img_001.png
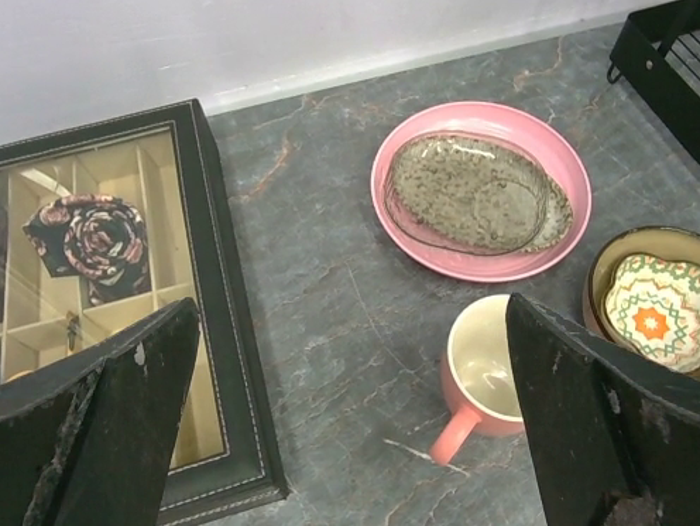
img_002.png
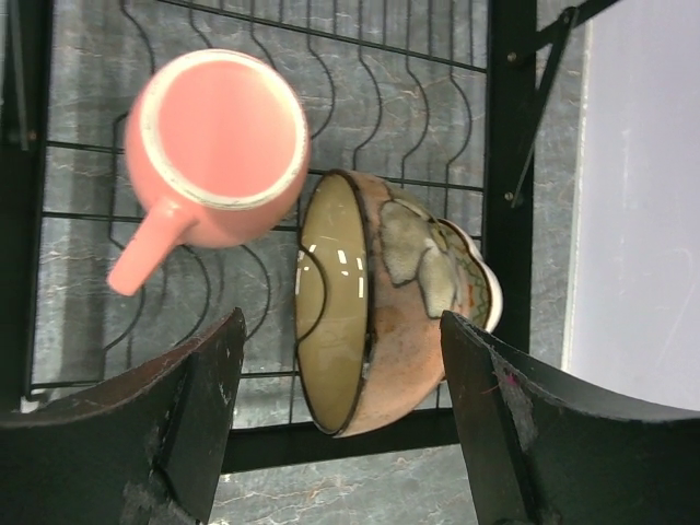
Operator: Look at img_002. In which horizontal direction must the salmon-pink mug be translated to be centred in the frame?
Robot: Right.
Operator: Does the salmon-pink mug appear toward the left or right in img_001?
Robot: Right.
